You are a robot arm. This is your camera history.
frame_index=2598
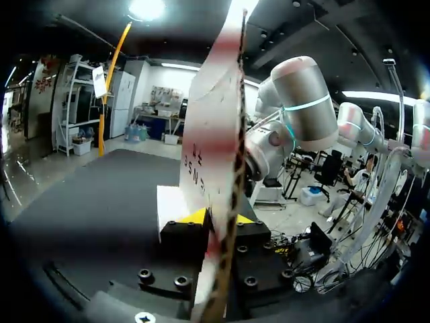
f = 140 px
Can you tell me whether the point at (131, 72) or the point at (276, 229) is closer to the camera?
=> point at (276, 229)
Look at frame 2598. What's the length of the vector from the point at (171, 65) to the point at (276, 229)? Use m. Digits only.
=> 5.18
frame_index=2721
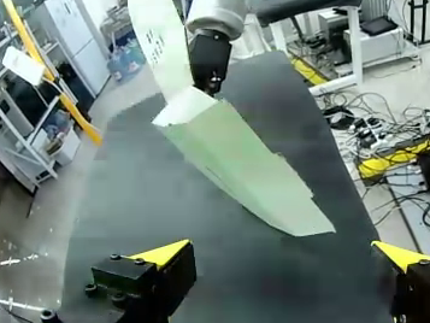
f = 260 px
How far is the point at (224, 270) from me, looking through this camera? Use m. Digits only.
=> 0.36
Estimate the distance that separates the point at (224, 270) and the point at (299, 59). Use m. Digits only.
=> 2.07
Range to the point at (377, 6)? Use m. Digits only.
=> 1.37
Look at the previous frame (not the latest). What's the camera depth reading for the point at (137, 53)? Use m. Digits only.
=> 3.33
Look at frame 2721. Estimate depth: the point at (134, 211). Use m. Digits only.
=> 0.54
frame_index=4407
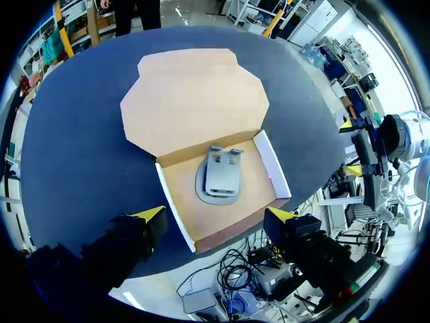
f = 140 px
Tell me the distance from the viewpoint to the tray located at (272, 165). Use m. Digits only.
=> 0.25
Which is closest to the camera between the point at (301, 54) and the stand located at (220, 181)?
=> stand located at (220, 181)
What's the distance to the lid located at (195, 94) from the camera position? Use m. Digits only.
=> 0.22
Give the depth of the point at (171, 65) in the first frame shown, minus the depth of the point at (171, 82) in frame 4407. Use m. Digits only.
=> 3.68
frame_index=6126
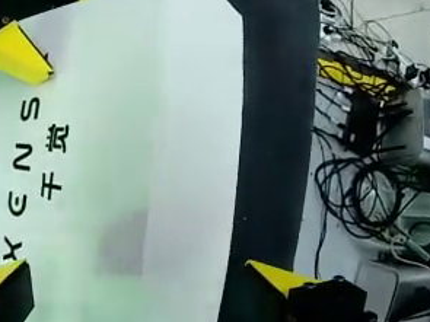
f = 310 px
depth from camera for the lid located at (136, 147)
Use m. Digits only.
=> 0.12
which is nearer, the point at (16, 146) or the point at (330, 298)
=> point at (330, 298)
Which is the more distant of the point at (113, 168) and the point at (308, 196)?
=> point at (308, 196)
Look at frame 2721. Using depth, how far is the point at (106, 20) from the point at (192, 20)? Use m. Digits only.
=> 4.82
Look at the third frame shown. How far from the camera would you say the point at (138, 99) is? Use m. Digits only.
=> 0.19
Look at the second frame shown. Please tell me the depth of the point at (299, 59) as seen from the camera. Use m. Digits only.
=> 2.00
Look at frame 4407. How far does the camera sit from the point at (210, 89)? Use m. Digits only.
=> 0.23
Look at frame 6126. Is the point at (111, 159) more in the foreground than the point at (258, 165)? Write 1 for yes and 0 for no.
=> 1
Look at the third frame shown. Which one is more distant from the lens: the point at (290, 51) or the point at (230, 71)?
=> point at (290, 51)
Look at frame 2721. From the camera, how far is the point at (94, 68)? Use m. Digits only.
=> 3.84
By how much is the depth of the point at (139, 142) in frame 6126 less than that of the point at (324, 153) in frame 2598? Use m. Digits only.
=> 4.64
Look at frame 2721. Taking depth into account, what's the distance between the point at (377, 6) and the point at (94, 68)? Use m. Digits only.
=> 4.14
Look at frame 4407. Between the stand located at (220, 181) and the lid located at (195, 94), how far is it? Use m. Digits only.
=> 0.15
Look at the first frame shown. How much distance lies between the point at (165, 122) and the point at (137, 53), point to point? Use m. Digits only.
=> 2.86
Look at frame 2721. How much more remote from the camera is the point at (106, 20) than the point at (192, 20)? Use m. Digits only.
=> 3.62
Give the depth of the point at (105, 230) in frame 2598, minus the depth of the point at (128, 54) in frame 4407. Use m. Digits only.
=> -0.05
